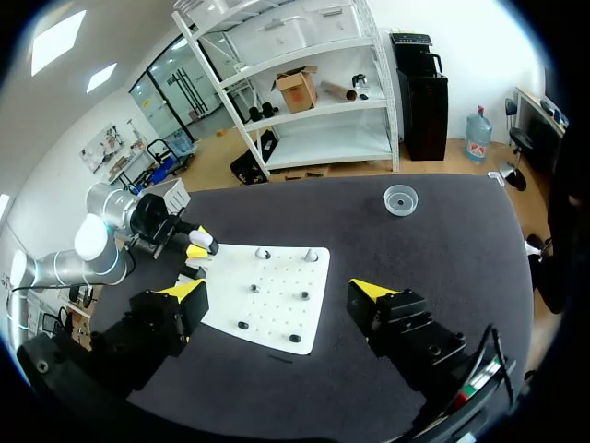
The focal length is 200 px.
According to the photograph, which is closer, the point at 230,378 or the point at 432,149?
the point at 230,378

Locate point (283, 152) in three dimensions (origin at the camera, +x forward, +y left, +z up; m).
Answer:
(1.753, 0.000, 0.580)

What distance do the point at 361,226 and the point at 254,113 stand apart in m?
1.37

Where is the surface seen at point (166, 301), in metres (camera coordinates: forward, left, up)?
(0.065, 0.049, -0.036)

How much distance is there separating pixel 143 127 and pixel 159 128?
0.44m

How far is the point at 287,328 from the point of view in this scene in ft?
0.75

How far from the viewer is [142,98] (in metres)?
3.07

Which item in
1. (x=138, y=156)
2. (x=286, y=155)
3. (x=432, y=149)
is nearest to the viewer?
(x=432, y=149)

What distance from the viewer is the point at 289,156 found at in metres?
1.67

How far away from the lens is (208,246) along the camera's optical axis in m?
0.34

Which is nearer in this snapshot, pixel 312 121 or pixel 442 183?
pixel 442 183

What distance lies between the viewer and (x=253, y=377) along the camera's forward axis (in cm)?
19.6

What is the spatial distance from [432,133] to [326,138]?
942mm

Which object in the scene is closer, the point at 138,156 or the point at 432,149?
the point at 432,149

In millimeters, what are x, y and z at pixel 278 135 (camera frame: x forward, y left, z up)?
(1971, 50, 857)

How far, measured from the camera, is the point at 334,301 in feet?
0.78

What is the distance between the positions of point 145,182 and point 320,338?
15.334 feet

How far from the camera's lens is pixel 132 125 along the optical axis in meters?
3.25

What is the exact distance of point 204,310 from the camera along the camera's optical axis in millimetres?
94

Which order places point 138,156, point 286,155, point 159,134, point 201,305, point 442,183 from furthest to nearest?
point 159,134, point 138,156, point 286,155, point 442,183, point 201,305

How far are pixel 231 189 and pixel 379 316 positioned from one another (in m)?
0.49

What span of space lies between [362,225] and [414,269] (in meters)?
0.11

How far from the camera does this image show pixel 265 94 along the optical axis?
1543mm
